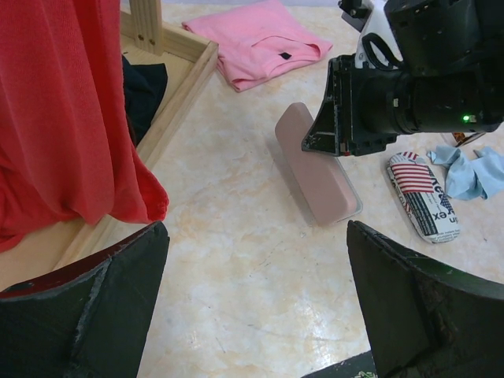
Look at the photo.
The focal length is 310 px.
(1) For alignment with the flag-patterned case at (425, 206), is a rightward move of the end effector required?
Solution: yes
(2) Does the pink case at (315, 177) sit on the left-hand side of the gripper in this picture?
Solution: no
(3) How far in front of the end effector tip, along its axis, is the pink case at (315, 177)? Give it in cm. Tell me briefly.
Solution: Approx. 18.8 cm.
